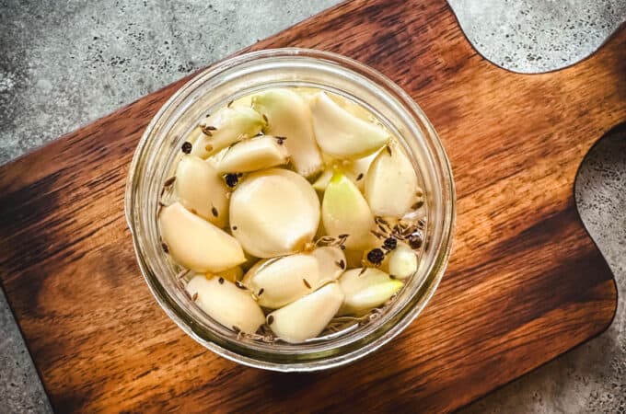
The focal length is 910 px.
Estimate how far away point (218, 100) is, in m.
0.254
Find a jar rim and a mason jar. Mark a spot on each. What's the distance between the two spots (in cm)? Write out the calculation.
Jar rim: pixel (382, 327), depth ≈ 23.4 cm
Mason jar: pixel (247, 84), depth ≈ 25.4 cm
Offset across the image ≈ 7.5 cm
Depth offset = 25.4 - 23.4 = 2.0 cm
Distance = √(offset across the image² + depth offset²) = √(7.5² + 2.0²) = 7.8 cm
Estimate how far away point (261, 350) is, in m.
0.230
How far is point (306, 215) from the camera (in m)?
0.233
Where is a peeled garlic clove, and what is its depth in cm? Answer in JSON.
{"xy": [273, 212], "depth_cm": 23.2}
